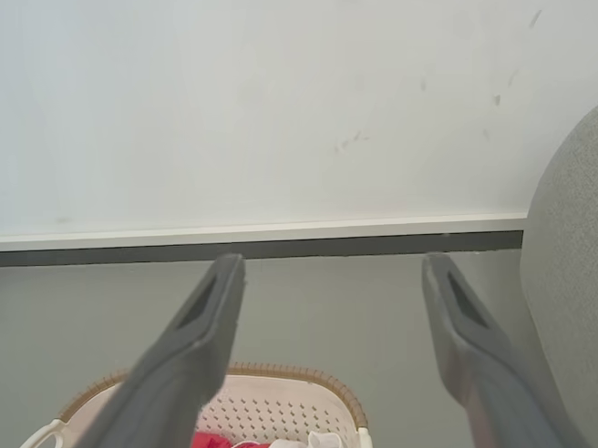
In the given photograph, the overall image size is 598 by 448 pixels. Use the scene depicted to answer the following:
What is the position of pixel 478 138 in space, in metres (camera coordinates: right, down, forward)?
(0.232, -0.111, 0.560)

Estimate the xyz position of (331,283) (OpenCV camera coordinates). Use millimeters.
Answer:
(51, 92, 676)

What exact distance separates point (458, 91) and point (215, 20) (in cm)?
29.6

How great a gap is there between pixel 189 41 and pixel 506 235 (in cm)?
50.5

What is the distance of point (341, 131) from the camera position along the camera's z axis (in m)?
0.588

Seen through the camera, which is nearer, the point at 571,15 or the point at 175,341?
the point at 175,341

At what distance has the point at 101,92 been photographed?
615 mm

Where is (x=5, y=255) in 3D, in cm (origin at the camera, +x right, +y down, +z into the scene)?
(-51.5, 5.7, 82.9)

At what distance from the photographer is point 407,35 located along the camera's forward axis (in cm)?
50.4

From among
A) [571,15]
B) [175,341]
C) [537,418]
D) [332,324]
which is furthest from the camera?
[332,324]

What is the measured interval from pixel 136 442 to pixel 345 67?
52.7 cm

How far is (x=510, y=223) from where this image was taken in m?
0.621

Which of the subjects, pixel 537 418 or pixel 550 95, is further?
pixel 550 95

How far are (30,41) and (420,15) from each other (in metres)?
0.472

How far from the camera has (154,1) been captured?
1.750 ft

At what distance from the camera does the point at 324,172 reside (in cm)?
63.0

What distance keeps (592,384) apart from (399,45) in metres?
0.402

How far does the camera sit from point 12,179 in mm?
729

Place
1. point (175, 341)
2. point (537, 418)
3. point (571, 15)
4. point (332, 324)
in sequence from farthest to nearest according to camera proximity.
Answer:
1. point (332, 324)
2. point (571, 15)
3. point (175, 341)
4. point (537, 418)

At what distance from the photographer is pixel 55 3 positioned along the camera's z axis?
21.81 inches

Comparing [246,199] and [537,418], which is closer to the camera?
[537,418]

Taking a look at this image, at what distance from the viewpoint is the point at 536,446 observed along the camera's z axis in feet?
0.187

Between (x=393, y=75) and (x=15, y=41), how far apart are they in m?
0.467
